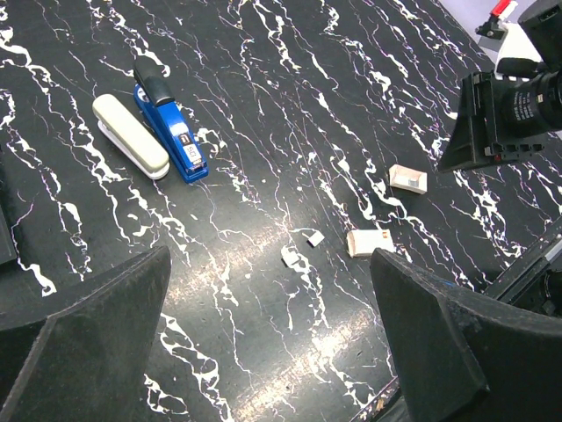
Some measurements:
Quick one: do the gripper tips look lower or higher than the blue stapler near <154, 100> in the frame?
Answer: lower
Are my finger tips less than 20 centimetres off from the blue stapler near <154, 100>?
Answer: no
